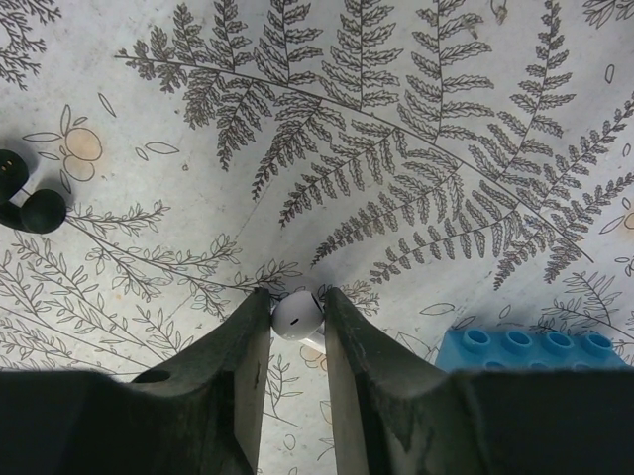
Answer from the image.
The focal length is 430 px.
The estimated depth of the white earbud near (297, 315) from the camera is 6 in.
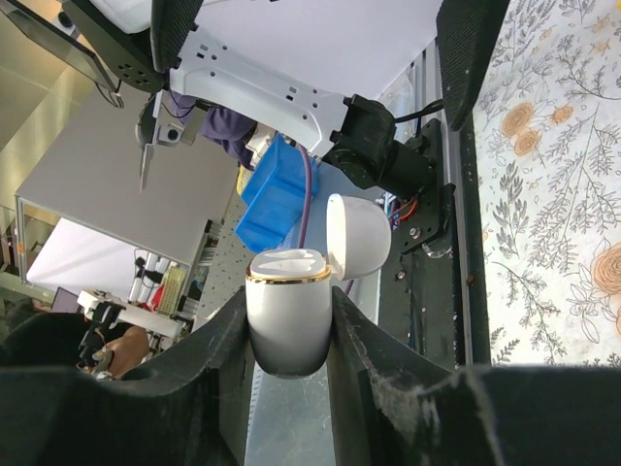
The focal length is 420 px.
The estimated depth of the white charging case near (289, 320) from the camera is 4 in.
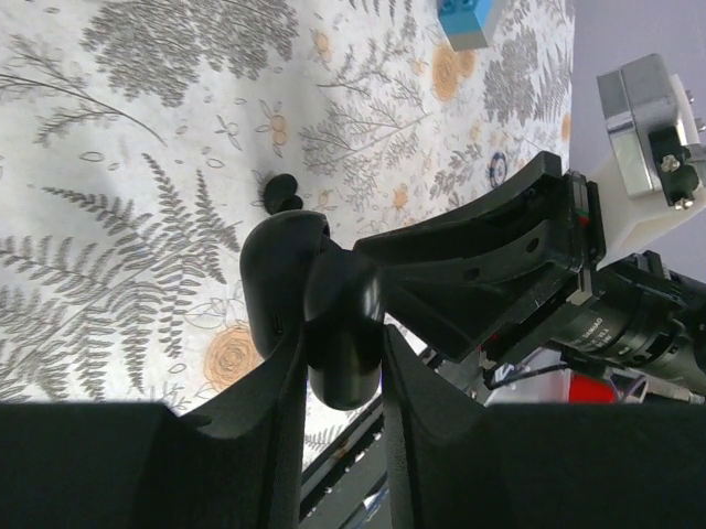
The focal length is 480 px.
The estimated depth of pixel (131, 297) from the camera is 9 in.
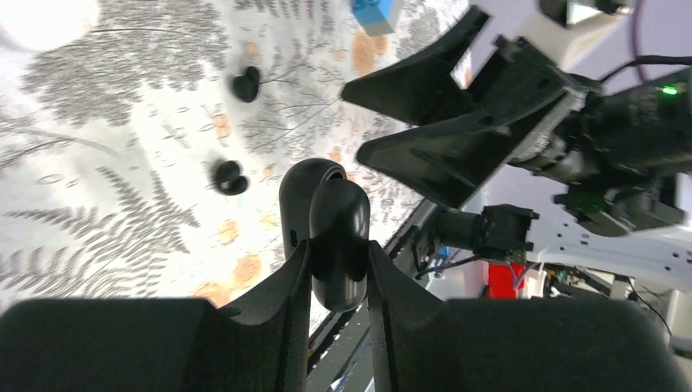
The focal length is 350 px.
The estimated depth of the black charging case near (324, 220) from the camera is 5 in.
